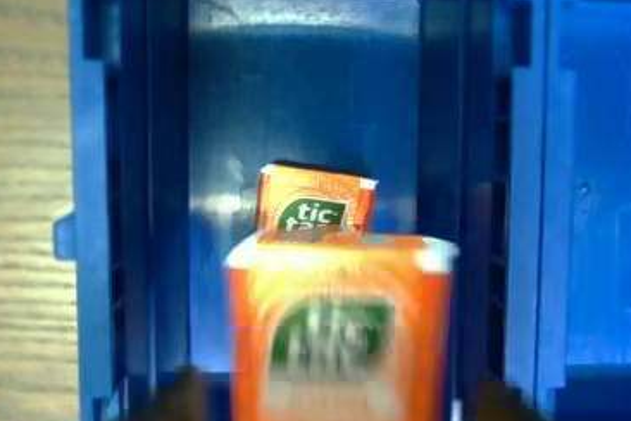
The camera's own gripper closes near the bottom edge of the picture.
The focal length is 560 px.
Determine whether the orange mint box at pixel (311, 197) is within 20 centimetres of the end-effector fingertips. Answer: Yes
